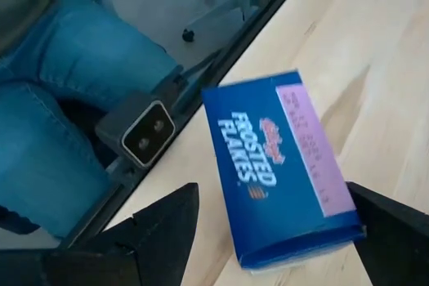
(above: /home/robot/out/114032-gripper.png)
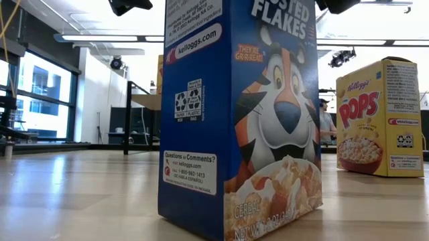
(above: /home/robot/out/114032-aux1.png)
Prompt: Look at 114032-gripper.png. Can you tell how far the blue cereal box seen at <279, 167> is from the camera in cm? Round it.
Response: 9

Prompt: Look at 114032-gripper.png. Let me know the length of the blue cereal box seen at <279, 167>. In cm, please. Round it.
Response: 7

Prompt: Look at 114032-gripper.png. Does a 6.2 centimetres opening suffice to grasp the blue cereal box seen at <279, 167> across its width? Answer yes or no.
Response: yes

